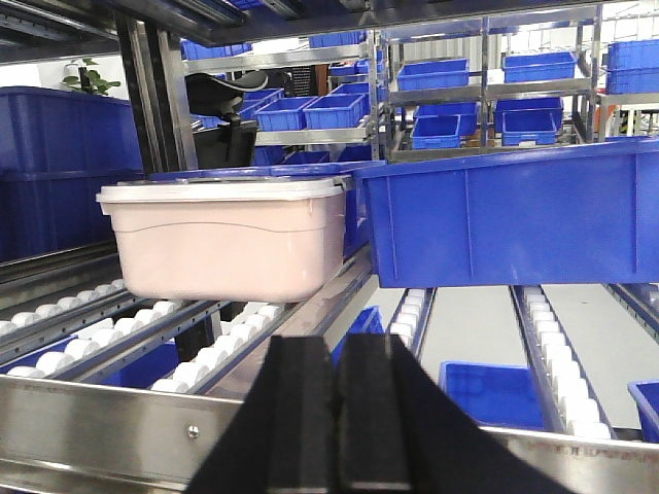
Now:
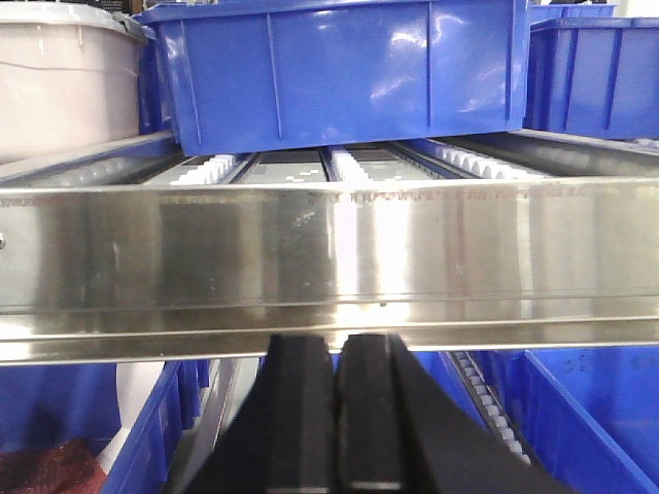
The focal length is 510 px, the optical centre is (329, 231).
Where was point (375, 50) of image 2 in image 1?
[574, 199]
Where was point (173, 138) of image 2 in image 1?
[371, 267]
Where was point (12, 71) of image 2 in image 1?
[257, 232]
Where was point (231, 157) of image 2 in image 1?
[427, 297]
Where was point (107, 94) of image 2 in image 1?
[326, 244]
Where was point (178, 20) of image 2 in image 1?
[384, 176]
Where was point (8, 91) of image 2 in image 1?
[253, 246]
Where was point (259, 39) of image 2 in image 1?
[457, 191]
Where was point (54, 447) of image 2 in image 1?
out of view
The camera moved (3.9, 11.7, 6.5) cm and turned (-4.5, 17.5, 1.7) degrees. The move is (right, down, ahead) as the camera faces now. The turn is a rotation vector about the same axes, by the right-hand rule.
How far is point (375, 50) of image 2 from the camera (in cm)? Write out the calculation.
Same point in image 1: (574, 199)
Lens distortion: small
Without the rotation = (574, 199) rotated by (4.5, -17.5, -1.7) degrees = (402, 158)
Disparity in y = 158 - 50 = 108 px
Pixels from centre = 158 - 231 = -73 px
Depth = (focal length * move down - pixels from centre * move ahead) / disparity = (510 * 11.7 - (-73) * 6.5) / 108 = (5967 - (-474.5)) / 108 = 6441.5 / 108 = 59.6 cm
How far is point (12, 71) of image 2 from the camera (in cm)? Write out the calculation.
Same point in image 1: (257, 232)
Lens distortion: small
Without the rotation = (257, 232) rotated by (4.5, -17.5, -1.7) degrees = (84, 195)
Disparity in y = 195 - 71 = 124 px
Pixels from centre = 195 - 231 = -36 px
Depth = (focal length * move down - pixels from centre * move ahead) / disparity = (510 * 11.7 - (-36) * 6.5) / 124 = (5967 - (-234)) / 124 = 6201 / 124 = 50.0 cm
